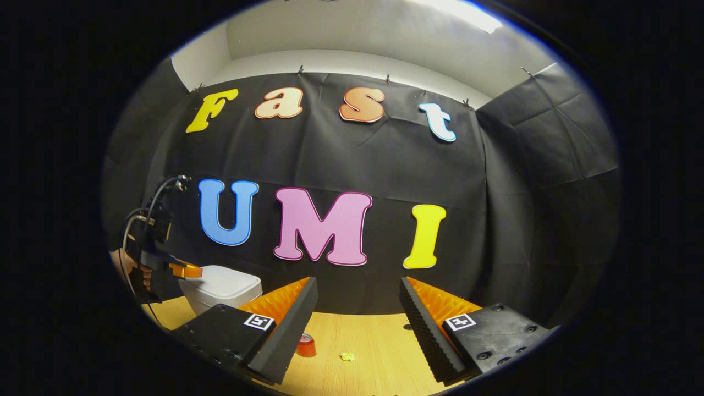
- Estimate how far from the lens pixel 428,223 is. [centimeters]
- Around 69.1 centimeters.
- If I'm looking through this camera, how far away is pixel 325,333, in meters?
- The depth is 0.505 meters.
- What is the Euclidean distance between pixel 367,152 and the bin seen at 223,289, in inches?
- Looks like 28.1 inches.
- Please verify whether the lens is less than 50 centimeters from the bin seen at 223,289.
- Yep.
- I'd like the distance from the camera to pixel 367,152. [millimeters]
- The camera is 685 millimeters from pixel 367,152.
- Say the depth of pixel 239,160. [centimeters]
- About 60.9 centimeters.
